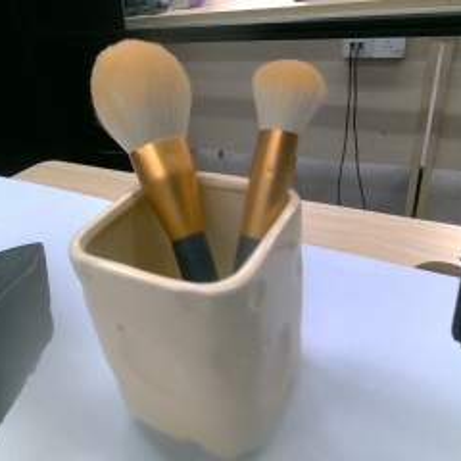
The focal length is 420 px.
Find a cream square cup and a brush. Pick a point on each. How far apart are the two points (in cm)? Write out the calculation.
Cream square cup: pixel (200, 340), depth ≈ 14.7 cm
Brush: pixel (141, 83), depth ≈ 18.2 cm
Gap in the image plane ≈ 10.6 cm
Depth gap = 18.2 − 14.7 = 3.5 cm
Total distance = √(gap in the image plane² + depth gap²) = √(10.6² + 3.5²) = 11.2 cm
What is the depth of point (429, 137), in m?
1.285
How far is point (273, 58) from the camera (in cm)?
137.2
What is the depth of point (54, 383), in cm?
24.5
